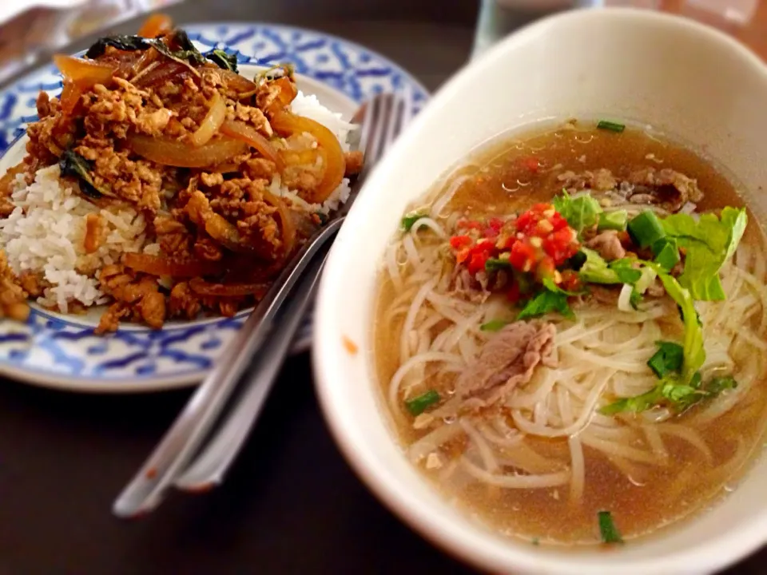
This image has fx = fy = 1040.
the metal fork distance to camera:
328 millimetres
the spot at pixel (x=435, y=433) depth estimate:
313 millimetres
the metal fork at (x=253, y=347) → the sliced beef at (x=638, y=185) length:
156 millimetres
the sliced beef at (x=638, y=185) camera range:
383 millimetres
viewer distance to the sliced onion at (x=186, y=150):
394 millimetres
the spot at pixel (x=566, y=408) observed depth:
319 millimetres
d(the spot at pixel (x=435, y=433), the sliced onion at (x=186, y=150)):
154 millimetres
the spot at pixel (x=216, y=235) depth:
390 millimetres
